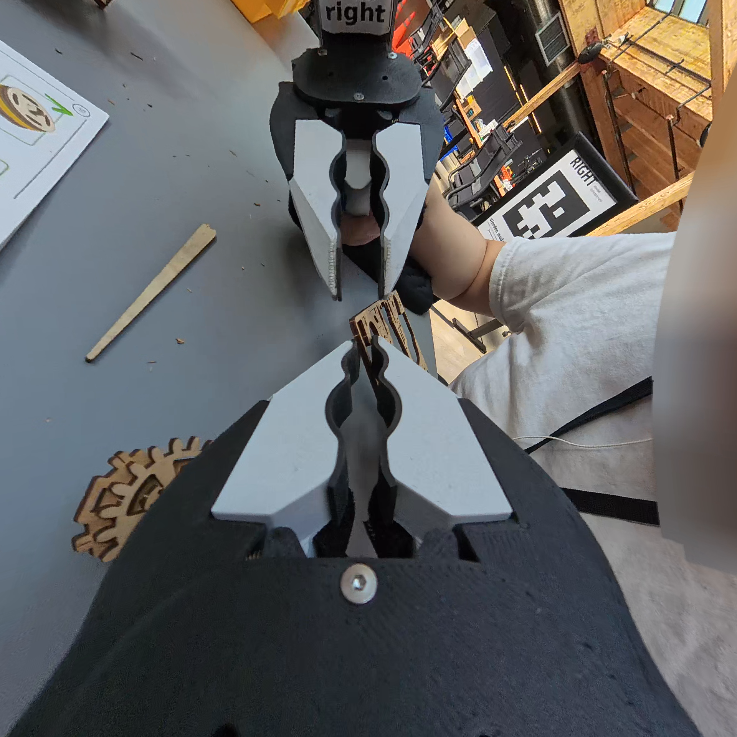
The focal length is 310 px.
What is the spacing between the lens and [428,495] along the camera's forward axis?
68 mm

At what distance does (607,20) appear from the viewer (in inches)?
196.55

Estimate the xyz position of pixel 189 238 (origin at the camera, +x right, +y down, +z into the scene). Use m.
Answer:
(-0.099, -0.072, 0.171)

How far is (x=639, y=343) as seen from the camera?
257 mm

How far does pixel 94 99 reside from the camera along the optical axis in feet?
0.53

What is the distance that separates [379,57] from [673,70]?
716.3 cm

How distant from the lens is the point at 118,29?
19.2 centimetres

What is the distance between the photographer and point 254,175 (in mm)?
237

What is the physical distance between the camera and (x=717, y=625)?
17.3 centimetres

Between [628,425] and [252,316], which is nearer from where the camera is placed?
[252,316]

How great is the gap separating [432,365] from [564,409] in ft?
0.42

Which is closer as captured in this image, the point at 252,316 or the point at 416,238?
the point at 252,316

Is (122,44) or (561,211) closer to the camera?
(122,44)

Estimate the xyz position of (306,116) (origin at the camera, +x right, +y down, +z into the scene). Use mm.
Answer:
(-33, -136, 166)

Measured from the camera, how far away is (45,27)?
0.16 metres

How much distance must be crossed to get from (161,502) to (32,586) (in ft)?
0.21

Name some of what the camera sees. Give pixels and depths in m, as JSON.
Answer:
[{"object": "open instruction booklet", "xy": [40, 139], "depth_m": 0.134}, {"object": "tapered wooden stick", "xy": [151, 295], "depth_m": 0.141}, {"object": "wooden gear assembly", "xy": [119, 498], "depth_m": 0.090}, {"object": "grey table", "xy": [199, 199], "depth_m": 0.188}]

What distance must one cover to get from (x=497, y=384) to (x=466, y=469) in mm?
281
